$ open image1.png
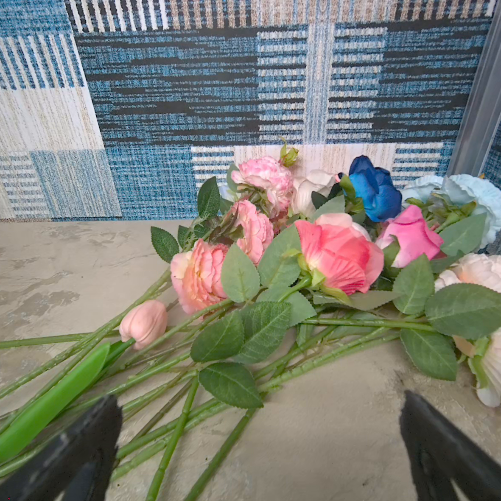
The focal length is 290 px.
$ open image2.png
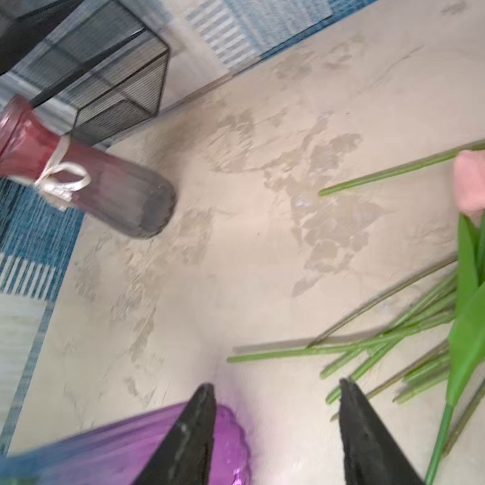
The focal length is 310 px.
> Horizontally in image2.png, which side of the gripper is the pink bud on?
Right
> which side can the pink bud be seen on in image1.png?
Left
